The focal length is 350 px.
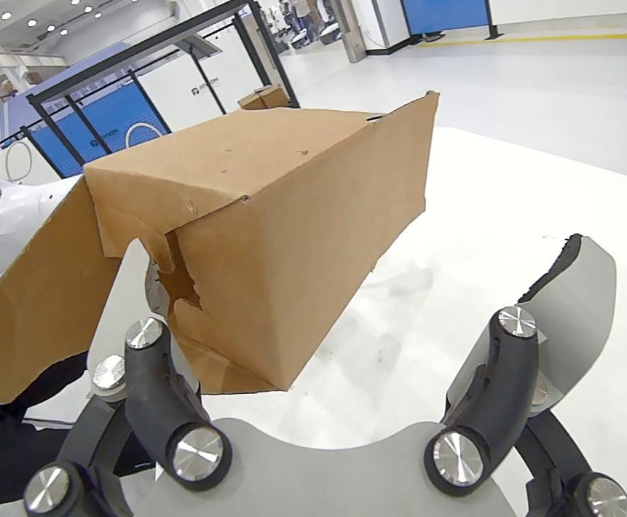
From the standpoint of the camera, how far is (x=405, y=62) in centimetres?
303.1

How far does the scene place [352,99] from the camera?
270.6 centimetres

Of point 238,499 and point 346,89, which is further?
point 346,89

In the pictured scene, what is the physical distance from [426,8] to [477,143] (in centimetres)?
311.3

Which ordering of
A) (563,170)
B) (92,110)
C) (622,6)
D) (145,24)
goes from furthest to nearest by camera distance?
(145,24) → (92,110) → (622,6) → (563,170)

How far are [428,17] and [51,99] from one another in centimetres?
307.6

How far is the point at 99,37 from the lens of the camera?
14.522 ft

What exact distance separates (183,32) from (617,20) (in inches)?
101.72

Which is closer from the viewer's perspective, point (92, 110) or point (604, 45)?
point (604, 45)

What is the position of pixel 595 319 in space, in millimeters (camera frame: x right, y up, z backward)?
(64, -15, -75)

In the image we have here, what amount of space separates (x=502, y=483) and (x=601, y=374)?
10.8 centimetres

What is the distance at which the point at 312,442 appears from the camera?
1.044ft

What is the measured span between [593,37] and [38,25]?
602.8 cm

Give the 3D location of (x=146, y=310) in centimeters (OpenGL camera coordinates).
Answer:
(-4.4, -1.3, -9.8)

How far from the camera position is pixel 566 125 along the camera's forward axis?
139.1 centimetres

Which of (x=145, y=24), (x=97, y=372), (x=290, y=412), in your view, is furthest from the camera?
(x=145, y=24)

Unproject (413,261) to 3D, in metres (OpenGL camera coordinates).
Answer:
(0.117, -0.001, -0.418)

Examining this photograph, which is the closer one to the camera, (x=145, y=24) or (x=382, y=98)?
(x=382, y=98)

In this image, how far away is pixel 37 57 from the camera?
4336mm

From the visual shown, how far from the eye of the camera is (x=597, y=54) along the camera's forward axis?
5.630 ft

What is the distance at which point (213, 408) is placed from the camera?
0.393 m

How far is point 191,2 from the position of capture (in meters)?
3.986

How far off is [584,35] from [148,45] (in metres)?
2.636
